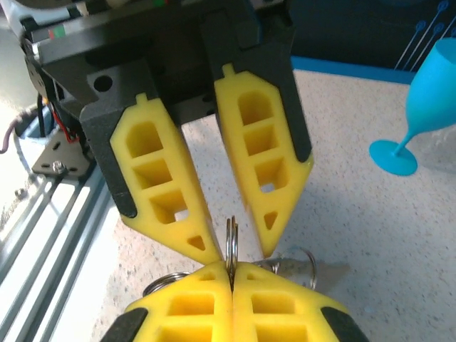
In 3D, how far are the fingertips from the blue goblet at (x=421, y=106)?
approximately 0.355 m

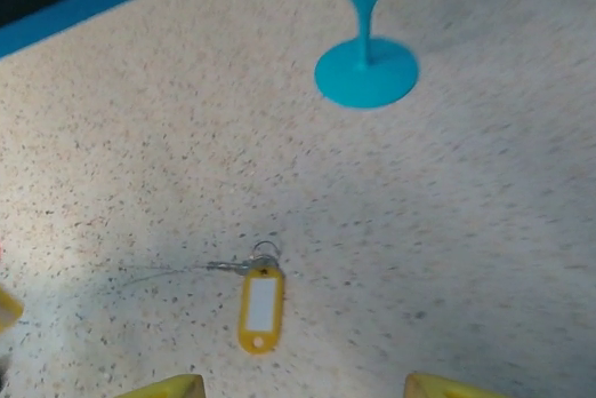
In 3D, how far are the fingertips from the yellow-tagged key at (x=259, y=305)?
approximately 0.151 m

